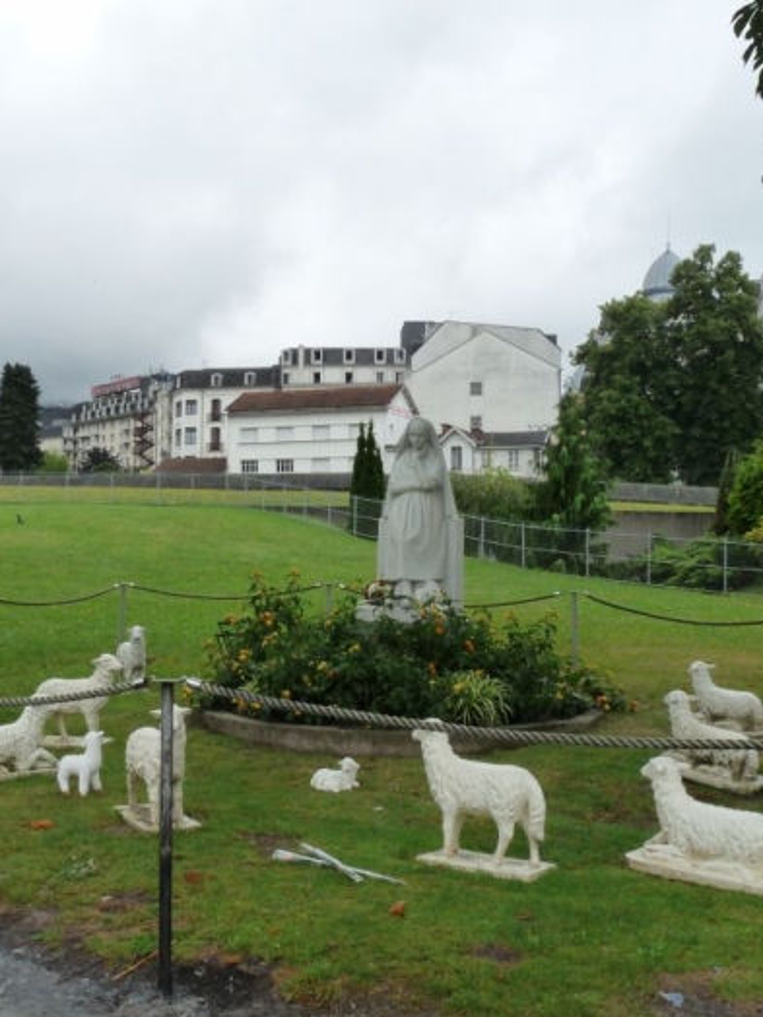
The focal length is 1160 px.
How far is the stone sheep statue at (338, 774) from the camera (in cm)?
888.3
